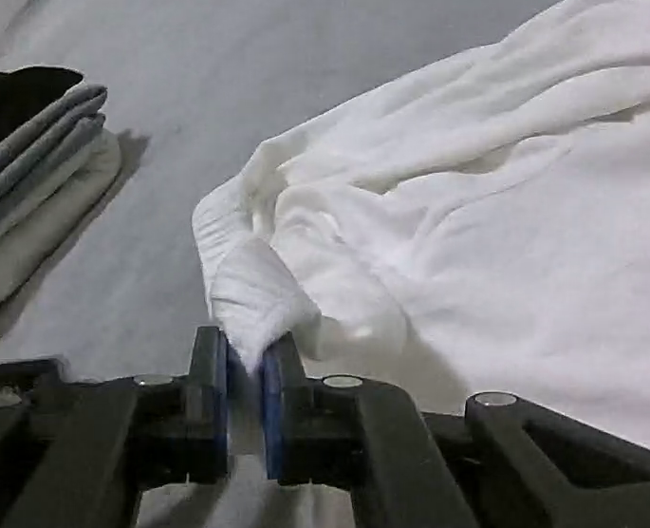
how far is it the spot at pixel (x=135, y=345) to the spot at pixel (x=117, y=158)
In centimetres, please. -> 20.8
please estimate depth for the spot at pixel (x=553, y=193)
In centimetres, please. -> 20.4
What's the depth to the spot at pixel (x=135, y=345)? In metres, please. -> 0.349
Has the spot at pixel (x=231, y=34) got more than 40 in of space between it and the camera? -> Nope
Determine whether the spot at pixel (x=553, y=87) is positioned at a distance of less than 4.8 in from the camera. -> Nope
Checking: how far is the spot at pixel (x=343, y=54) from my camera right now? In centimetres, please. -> 40.1
